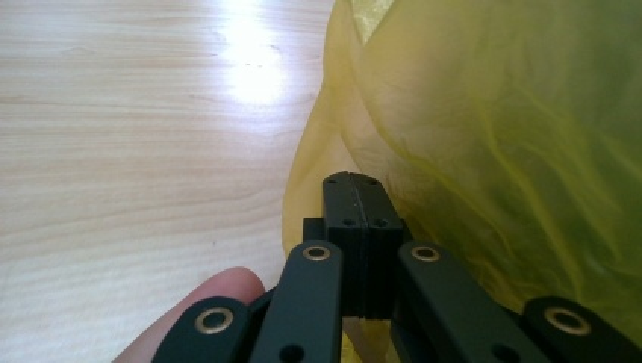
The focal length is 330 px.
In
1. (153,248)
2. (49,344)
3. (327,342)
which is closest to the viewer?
(327,342)

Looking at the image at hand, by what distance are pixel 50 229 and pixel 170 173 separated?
6.3cm

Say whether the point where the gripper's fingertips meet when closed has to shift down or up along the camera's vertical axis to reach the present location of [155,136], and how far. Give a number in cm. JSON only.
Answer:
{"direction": "up", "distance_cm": 3.7}

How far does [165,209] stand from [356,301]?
13.8 cm

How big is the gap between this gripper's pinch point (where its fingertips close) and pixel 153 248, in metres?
0.113

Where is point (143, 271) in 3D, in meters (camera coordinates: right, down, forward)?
(-0.087, 0.044, 0.159)

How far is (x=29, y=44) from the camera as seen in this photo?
0.797ft

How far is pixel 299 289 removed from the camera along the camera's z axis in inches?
2.42

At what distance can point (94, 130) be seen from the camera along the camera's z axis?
0.674 feet

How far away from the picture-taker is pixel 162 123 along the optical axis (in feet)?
0.729

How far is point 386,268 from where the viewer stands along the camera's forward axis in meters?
0.083

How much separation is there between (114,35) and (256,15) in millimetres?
139

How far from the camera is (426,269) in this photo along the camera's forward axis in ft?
0.224

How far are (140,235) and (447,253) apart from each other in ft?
0.513

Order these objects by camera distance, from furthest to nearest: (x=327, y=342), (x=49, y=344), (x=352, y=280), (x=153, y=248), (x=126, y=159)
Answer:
1. (x=126, y=159)
2. (x=153, y=248)
3. (x=49, y=344)
4. (x=352, y=280)
5. (x=327, y=342)

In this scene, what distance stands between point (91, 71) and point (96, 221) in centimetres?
13.3

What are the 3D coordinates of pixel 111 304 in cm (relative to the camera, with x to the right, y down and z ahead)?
(-9.5, 5.6, 14.7)

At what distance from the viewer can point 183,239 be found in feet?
0.570

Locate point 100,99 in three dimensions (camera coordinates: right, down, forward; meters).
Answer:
(-0.151, -0.057, 0.224)

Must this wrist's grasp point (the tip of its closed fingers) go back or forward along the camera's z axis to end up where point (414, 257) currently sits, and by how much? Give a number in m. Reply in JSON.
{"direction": "back", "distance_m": 0.041}

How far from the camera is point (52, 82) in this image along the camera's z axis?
0.734ft

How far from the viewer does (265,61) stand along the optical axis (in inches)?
11.63

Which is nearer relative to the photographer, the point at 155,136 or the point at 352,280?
the point at 352,280

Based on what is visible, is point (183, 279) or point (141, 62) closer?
point (183, 279)

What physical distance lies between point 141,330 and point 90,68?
200 mm

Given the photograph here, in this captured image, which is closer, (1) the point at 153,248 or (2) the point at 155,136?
(1) the point at 153,248

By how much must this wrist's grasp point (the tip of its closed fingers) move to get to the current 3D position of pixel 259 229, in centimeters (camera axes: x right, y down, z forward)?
(-4.5, 2.0, 7.4)
